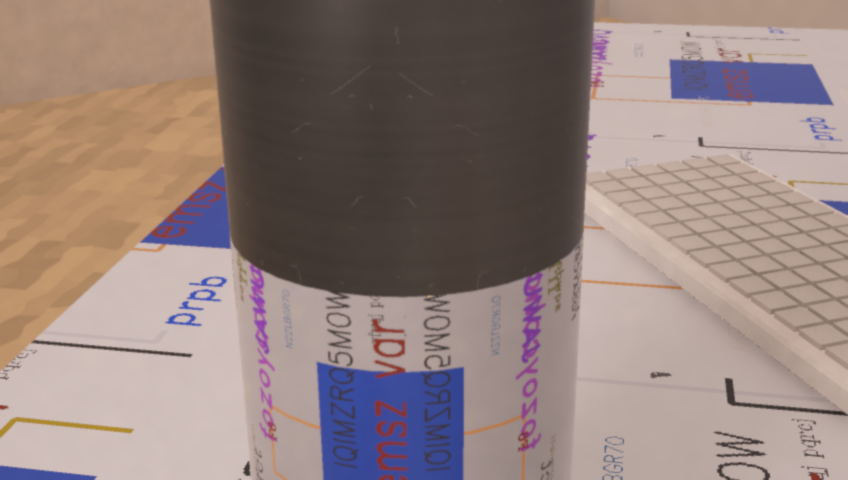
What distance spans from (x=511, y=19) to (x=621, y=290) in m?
0.390

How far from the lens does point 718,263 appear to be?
58.4 cm

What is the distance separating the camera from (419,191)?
0.227 m

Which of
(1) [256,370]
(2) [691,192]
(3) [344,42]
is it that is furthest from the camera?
(2) [691,192]

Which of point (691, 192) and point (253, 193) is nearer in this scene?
point (253, 193)

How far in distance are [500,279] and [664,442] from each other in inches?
9.66

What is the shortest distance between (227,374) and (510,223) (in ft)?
1.004

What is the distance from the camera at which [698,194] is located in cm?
67.5

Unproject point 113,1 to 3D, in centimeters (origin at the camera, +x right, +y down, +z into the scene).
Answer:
(-93.2, -71.6, 330.7)

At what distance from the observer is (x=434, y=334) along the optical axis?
9.46 inches

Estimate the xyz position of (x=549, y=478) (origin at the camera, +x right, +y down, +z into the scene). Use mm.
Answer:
(31, 60, 275)

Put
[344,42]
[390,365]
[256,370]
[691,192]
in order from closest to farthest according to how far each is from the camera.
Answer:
[344,42]
[390,365]
[256,370]
[691,192]

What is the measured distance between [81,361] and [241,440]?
11.1 cm

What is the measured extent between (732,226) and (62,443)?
379mm

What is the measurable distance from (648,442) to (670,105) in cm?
50.5

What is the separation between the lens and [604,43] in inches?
43.96

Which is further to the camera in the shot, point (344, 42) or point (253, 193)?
point (253, 193)

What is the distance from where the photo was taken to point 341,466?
0.842 feet

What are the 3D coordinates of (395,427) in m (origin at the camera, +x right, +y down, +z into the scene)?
(-0.006, 0.042, 0.249)

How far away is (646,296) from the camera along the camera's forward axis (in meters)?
0.585

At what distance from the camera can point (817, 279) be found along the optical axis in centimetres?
56.2

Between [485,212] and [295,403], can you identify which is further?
[295,403]

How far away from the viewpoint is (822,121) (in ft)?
2.841
